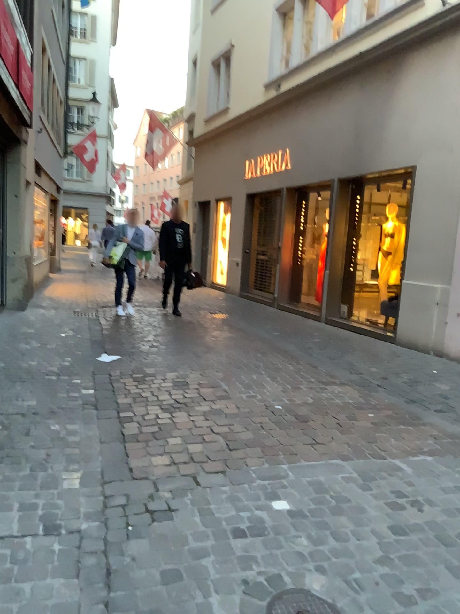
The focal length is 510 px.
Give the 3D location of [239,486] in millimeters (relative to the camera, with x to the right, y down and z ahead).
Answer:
(54, 955, 2619)

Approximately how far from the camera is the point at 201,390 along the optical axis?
14.1ft

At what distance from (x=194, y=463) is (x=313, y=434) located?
3.05ft

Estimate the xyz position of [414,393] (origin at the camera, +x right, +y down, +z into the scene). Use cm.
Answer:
(165, 83, 456)

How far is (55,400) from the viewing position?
3861 millimetres

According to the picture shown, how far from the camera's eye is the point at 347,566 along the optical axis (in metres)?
2.01

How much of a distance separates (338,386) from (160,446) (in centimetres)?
209

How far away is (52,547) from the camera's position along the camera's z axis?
2.05 metres

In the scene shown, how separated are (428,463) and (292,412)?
1055 millimetres

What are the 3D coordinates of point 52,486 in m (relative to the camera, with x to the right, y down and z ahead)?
(-0.87, 0.92, 2.51)

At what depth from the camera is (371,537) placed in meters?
2.22

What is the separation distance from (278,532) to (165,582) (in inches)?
22.5

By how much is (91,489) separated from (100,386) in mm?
1851

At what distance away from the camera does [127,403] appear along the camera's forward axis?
391 centimetres

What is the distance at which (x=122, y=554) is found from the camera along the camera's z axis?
2.04 meters

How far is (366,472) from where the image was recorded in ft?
9.46

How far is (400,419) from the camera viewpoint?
383 cm
